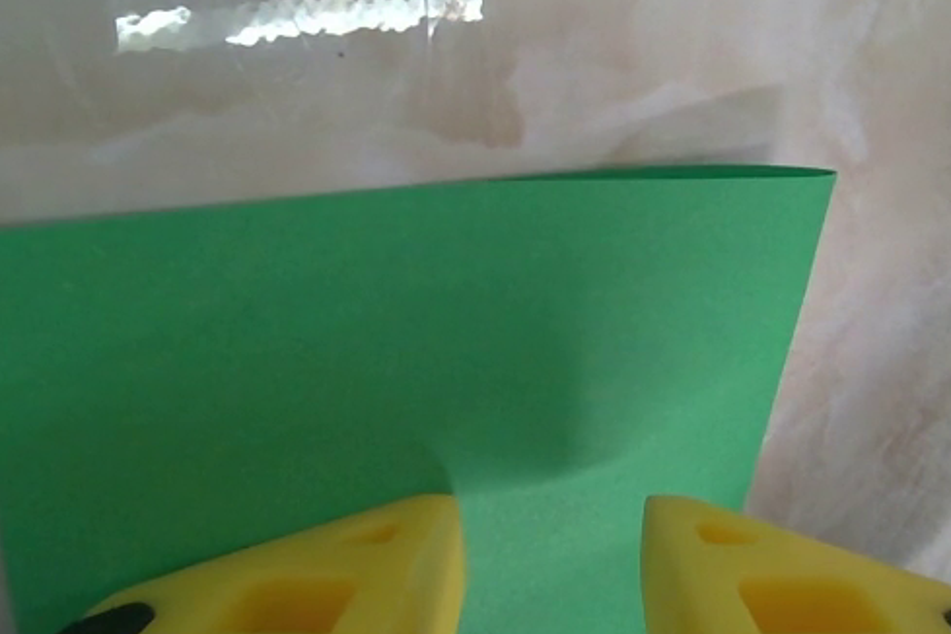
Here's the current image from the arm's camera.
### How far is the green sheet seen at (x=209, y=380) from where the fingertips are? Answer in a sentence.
From the end effector fingertips to the green sheet it is 0.045m.

